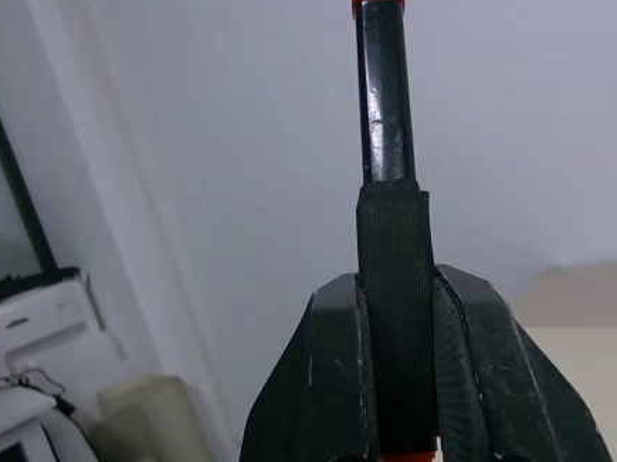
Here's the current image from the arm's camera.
I'd like the distance from the camera to the point at (424, 379).

0.084 m

How much farther from the viewer is the point at (390, 217) than the point at (495, 346)?

0.022 m

the depth at the point at (281, 366)?

0.073 m

Guess how far the point at (473, 320) is from the lens.

0.075 m

Could you estimate how far the point at (50, 427) is from the camera?

1.082 m

Camera distance of the point at (356, 308)?

0.082 m

